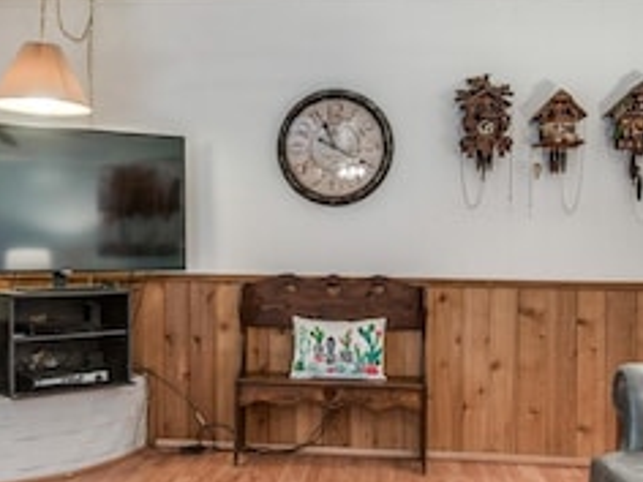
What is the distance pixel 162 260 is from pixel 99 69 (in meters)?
1.14

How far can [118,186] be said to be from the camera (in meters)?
3.66

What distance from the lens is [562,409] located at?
3781 mm

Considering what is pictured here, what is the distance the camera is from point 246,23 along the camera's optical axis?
399cm

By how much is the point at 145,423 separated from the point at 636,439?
8.46 ft

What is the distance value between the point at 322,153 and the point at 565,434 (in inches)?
73.9

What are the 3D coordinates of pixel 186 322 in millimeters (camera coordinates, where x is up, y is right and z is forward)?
(-443, -728, 3988)

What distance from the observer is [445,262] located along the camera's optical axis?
388 cm

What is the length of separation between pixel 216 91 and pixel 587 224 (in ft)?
6.67

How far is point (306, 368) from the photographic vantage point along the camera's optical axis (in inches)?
145

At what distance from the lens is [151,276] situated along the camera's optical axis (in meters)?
4.02

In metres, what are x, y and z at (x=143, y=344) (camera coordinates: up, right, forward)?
(-0.56, -0.97, 4.00)

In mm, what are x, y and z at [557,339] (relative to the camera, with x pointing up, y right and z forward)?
(-499, 1179, 3803)

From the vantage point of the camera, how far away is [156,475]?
3.47 meters

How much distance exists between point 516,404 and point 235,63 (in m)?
2.29

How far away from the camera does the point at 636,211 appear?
3.81 metres

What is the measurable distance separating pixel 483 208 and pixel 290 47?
1.31 meters

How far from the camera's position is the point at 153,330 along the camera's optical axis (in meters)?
4.00
